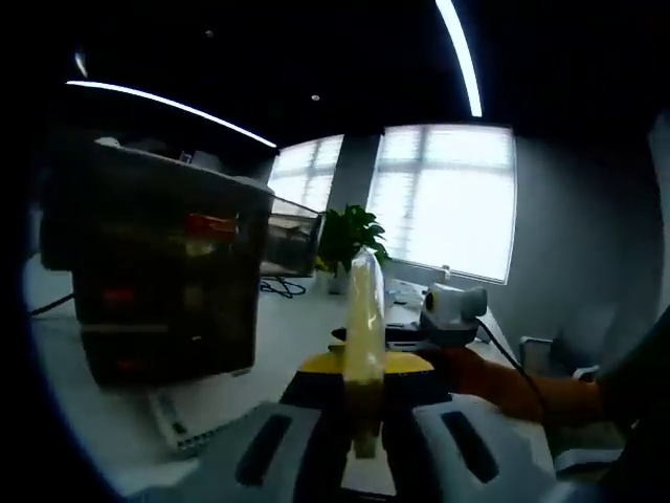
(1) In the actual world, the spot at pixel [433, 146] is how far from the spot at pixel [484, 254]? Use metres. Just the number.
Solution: 1.36
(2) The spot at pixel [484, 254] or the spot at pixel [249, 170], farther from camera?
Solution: spot at pixel [249, 170]
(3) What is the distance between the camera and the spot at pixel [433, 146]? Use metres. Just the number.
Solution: 2.26
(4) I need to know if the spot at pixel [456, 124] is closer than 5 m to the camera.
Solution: yes
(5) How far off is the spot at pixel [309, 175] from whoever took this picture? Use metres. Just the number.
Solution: 3.30
